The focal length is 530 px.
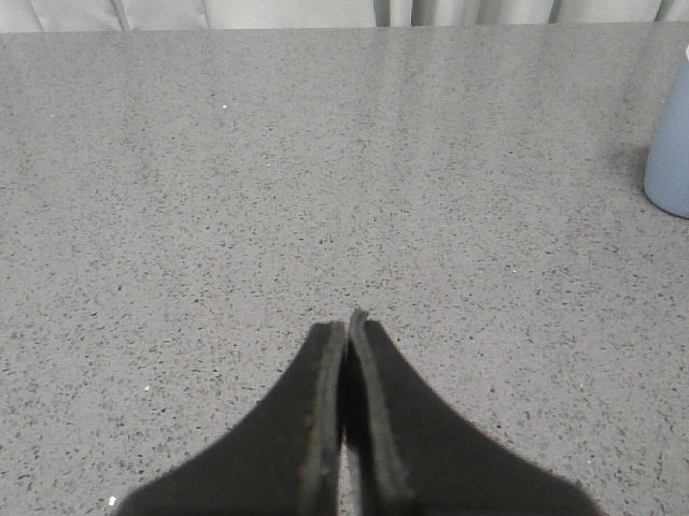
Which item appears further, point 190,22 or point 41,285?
point 190,22

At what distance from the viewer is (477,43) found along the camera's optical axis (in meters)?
0.603

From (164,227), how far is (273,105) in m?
0.180

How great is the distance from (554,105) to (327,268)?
0.300 metres

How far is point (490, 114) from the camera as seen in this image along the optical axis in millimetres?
484

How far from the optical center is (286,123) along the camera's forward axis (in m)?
0.465

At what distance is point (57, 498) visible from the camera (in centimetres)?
23.0

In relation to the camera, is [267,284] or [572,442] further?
[267,284]

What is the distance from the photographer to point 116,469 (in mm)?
240

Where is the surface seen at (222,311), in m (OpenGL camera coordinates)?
(-0.072, -0.045, -0.308)

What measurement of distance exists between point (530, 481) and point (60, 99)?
0.532 m

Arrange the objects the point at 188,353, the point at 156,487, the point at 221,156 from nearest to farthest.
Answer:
the point at 156,487
the point at 188,353
the point at 221,156

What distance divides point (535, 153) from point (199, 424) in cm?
33.2

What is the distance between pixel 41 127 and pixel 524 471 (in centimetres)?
49.1

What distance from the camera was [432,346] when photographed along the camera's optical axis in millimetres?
292

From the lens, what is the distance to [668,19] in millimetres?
675

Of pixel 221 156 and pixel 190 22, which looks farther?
pixel 190 22

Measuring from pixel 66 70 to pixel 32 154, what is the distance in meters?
0.152

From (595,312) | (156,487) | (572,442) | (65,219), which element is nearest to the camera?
(156,487)

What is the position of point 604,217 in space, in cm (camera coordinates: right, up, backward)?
(18.4, 1.2, -37.8)

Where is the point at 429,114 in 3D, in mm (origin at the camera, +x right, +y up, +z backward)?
(76, 109, -482)

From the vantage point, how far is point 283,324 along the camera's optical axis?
302 millimetres

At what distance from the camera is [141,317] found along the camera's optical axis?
30.3cm
